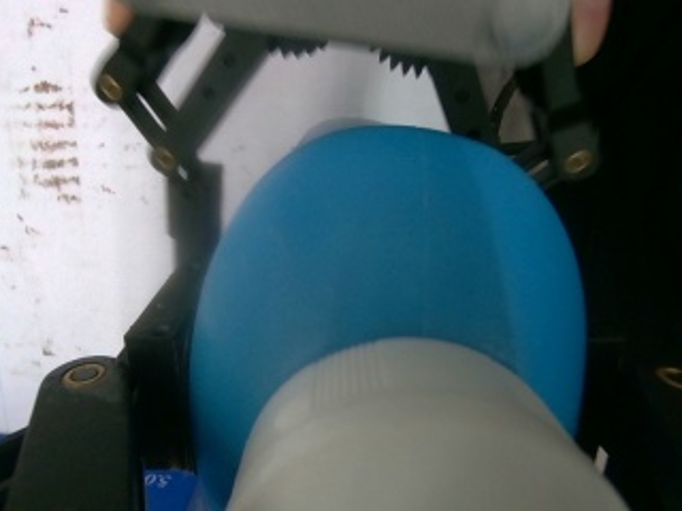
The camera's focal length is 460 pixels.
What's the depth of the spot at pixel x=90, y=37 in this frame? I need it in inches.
Looks like 10.4 in.
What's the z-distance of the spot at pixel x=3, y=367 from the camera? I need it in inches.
Around 12.3 in.
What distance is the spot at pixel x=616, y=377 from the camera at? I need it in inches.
Close to 3.1 in.
